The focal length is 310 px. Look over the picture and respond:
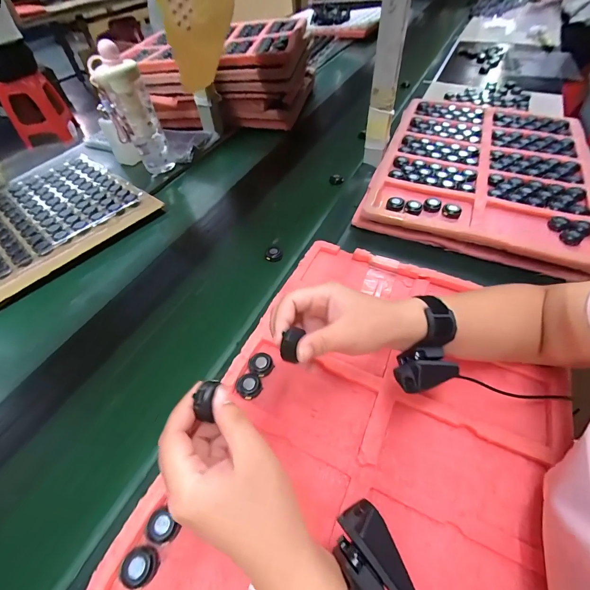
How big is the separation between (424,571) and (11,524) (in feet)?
1.447

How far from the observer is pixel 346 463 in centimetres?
32.8

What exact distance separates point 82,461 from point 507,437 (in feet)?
1.739

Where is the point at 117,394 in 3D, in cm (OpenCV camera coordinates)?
(-27.7, 15.5, 48.3)

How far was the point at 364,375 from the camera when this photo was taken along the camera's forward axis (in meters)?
0.379

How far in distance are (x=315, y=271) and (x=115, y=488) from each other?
0.415 m

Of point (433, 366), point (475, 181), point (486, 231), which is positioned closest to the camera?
point (433, 366)

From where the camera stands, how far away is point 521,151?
656 millimetres

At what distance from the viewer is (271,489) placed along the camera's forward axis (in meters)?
0.202

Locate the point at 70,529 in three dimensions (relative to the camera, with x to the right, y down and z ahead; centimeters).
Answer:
(-26.8, 28.0, 37.0)

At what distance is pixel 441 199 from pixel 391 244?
122mm

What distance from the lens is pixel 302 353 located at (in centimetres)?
24.3

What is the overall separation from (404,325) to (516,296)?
160mm

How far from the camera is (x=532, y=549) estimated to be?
28.3 cm

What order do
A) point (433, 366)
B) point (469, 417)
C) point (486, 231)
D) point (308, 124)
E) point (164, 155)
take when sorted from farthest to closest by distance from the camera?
point (308, 124), point (164, 155), point (486, 231), point (469, 417), point (433, 366)

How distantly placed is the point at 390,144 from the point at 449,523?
0.689 metres

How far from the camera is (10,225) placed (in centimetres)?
65.2

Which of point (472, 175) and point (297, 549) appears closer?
point (297, 549)

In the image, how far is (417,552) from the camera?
0.286 m

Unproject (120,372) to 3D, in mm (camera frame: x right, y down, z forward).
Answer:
(-279, 124, 496)

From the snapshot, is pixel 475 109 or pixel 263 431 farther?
pixel 475 109

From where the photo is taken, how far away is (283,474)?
0.691ft

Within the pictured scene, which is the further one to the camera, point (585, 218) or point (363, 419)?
point (585, 218)
